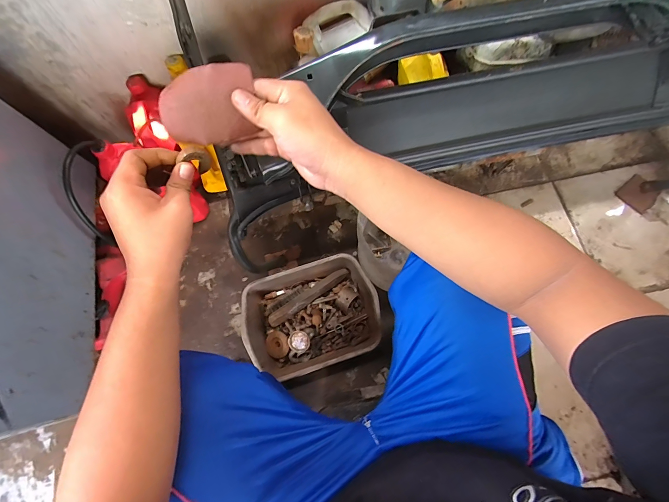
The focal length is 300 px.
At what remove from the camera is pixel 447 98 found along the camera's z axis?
2.221 ft

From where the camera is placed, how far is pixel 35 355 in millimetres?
568

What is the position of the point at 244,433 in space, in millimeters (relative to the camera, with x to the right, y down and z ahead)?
(-116, 234, 387)

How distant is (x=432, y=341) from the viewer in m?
0.40

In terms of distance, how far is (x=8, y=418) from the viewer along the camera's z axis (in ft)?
1.64

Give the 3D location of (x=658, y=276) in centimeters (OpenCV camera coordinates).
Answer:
(97.0, 7.6, 90.1)

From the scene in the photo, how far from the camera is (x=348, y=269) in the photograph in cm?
84.7

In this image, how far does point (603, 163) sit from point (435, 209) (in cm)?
104.9

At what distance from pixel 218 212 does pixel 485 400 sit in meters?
0.90

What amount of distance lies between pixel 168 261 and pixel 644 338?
0.40 m

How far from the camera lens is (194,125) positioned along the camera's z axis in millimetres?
319

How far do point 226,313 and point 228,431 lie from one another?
0.55 m

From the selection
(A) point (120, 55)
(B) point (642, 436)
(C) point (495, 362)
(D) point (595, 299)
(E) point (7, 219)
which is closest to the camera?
(B) point (642, 436)

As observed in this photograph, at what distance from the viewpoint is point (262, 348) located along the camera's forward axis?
79.3 cm

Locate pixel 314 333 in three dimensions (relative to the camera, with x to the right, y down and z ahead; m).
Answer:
(-0.055, 0.219, 0.797)

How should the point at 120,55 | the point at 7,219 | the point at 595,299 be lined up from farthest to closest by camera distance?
1. the point at 120,55
2. the point at 7,219
3. the point at 595,299

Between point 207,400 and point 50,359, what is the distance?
0.44 metres

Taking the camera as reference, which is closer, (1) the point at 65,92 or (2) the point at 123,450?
(2) the point at 123,450

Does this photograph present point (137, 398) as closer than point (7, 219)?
Yes

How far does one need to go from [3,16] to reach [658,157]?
1.78 m

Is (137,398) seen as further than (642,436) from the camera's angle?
Yes

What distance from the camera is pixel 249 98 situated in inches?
11.84

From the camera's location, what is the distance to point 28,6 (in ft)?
1.95
